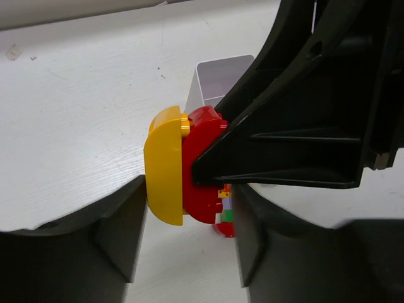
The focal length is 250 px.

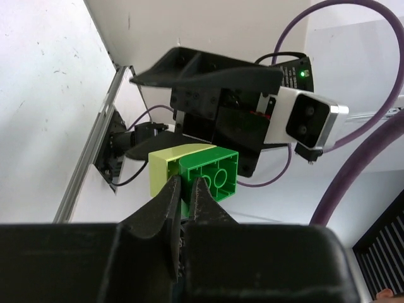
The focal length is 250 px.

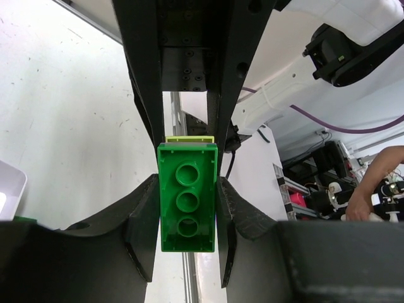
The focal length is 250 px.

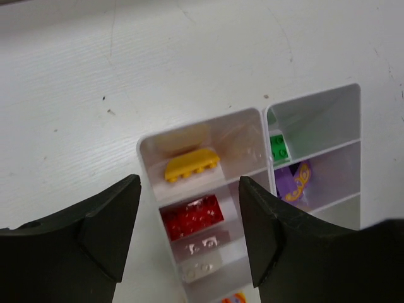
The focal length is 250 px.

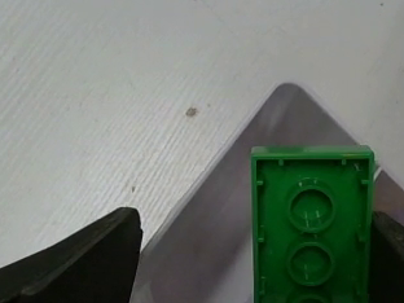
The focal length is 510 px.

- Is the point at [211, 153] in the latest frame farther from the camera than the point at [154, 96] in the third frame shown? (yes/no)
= yes
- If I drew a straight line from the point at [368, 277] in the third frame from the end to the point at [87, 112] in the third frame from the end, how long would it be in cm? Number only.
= 47.6
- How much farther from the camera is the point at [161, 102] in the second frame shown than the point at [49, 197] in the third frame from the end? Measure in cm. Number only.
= 58.4
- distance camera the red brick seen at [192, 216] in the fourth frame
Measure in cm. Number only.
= 27.1
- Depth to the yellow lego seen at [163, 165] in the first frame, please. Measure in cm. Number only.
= 12.7
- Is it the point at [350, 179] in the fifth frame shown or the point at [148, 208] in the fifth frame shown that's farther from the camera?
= point at [148, 208] in the fifth frame shown
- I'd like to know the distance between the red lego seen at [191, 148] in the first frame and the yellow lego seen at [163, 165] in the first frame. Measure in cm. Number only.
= 1.7
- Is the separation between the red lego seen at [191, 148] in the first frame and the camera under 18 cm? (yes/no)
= yes
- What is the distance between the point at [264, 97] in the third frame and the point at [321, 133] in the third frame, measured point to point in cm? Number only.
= 239.8
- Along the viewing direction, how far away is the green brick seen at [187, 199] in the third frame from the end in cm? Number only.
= 14.0
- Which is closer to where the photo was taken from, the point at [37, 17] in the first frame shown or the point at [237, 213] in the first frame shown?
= point at [237, 213] in the first frame shown
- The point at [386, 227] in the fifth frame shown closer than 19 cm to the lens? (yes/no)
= yes
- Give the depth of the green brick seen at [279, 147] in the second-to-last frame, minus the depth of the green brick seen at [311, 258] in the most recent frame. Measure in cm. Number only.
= 18.6
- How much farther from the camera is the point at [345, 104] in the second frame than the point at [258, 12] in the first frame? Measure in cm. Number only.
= 39.1
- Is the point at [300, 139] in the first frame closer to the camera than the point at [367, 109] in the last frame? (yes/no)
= yes
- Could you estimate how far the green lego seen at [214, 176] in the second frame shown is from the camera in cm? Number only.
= 15.6
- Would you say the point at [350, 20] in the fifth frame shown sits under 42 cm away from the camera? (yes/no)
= yes
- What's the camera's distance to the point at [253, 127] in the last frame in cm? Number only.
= 16.9
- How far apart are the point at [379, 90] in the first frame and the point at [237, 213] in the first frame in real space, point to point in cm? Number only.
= 8.1
